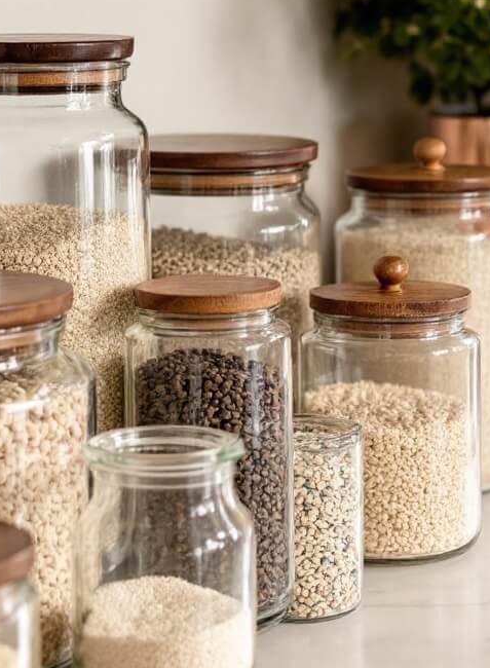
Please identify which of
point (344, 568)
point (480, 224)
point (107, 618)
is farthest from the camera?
point (480, 224)

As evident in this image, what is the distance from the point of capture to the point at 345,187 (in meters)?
1.75

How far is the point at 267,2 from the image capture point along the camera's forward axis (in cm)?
160

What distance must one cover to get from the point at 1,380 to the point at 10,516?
2.9 inches

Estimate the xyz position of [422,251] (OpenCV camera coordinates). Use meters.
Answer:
(0.14, -0.07, 1.35)

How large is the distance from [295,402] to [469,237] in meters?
0.24

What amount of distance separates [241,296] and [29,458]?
18 cm

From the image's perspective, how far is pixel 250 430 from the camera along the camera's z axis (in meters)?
1.01

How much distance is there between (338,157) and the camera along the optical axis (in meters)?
1.75

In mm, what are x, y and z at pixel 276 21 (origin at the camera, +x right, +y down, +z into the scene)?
(31, -301, 1616)

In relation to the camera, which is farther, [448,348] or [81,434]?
[448,348]

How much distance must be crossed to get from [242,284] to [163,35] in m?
0.47

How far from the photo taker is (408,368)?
3.90ft

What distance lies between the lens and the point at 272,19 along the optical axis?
161 cm

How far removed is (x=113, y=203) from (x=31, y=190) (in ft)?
0.19

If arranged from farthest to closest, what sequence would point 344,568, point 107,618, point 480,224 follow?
1. point 480,224
2. point 344,568
3. point 107,618

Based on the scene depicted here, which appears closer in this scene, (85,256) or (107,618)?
(107,618)

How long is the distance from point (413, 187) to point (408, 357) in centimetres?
22

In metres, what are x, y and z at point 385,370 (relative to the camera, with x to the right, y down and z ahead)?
(0.10, 0.03, 1.19)

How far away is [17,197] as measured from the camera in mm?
1080

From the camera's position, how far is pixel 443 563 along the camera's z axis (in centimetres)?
117

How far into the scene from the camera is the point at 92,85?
1077mm
